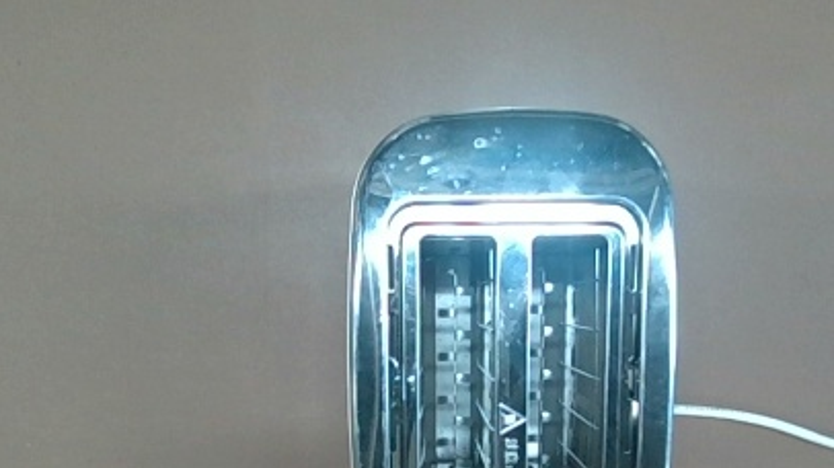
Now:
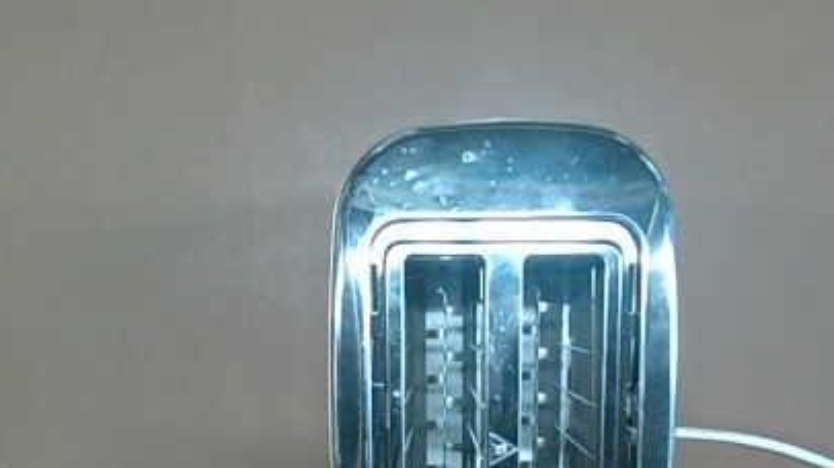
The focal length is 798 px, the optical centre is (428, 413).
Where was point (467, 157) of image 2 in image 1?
[478, 143]
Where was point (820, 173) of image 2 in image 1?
[815, 160]
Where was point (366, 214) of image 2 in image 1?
[383, 198]
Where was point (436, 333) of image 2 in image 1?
[447, 312]
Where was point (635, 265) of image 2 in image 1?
[637, 246]
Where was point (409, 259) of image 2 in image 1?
[424, 240]
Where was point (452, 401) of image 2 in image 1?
[462, 377]
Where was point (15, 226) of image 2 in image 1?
[39, 212]
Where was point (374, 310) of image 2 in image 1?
[391, 289]
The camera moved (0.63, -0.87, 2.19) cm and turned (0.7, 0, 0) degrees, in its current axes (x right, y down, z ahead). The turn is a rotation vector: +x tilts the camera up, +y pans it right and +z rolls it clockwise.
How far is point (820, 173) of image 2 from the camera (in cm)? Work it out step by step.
Same point in image 1: (815, 160)
Lens distortion: small
With the camera's turn undone = (815, 160) rotated by (-0.7, 0, 0) degrees = (814, 171)
Disparity in x = 814 - 820 = -6 px, too small to triangulate
Depth by eye ≈ 52.0 cm
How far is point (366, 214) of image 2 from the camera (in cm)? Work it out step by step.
Same point in image 1: (383, 198)
Lens distortion: small
With the camera's turn undone = (383, 198) rotated by (-0.7, 0, 0) degrees = (383, 208)
Disparity in x = 383 - 366 = 17 px
Pixels from centre = 383 - 428 = -45 px
Depth = (focal length * move right - pixels from centre * move ahead) / disparity = (798 * 0.63 - (-45) * 2.19) / 17 = (502.74 - (-98.55)) / 17 = 601.29 / 17 = 35.4 cm
